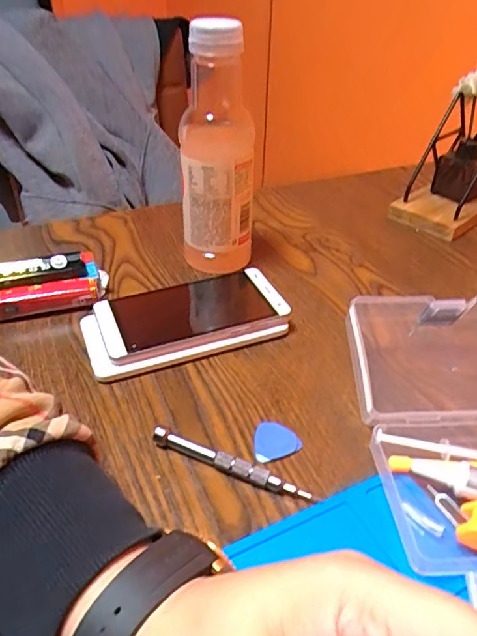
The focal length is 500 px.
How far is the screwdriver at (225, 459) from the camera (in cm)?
29.6
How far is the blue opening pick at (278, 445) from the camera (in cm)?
31.5
